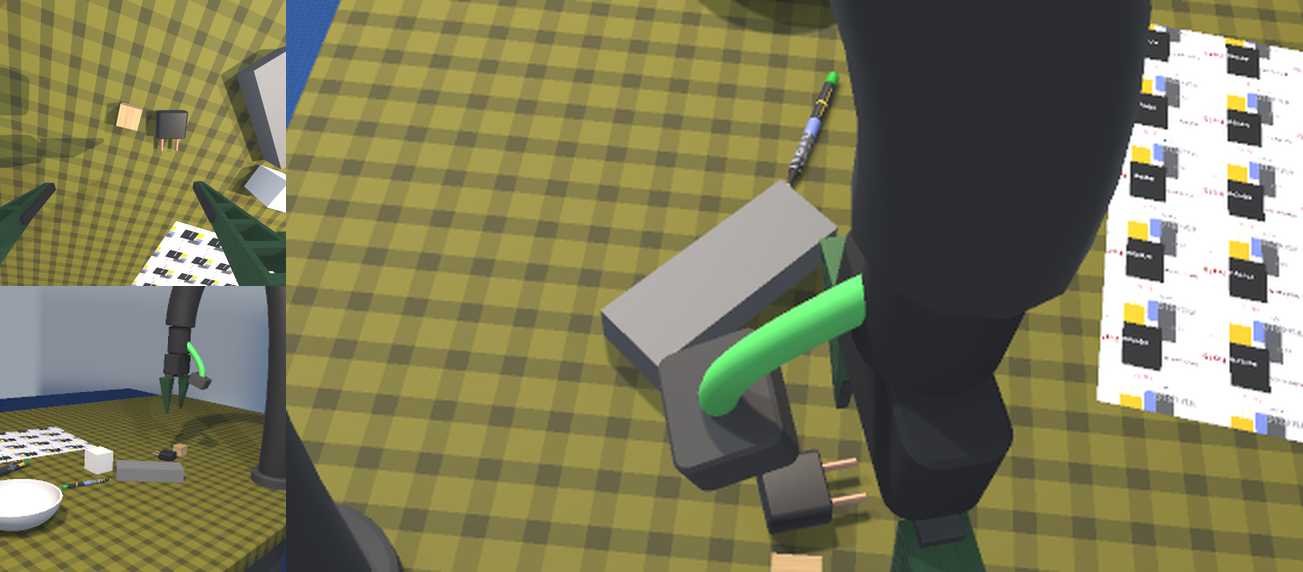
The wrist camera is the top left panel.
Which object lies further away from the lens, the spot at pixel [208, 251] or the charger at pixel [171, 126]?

the spot at pixel [208, 251]

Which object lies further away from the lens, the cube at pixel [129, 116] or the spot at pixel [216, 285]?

the spot at pixel [216, 285]

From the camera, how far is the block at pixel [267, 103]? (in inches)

about 5.6 inches

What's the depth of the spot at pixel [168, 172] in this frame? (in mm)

about 198 millimetres

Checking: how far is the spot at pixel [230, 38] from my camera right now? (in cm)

about 14.1 centimetres

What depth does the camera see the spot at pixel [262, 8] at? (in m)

about 0.133 metres

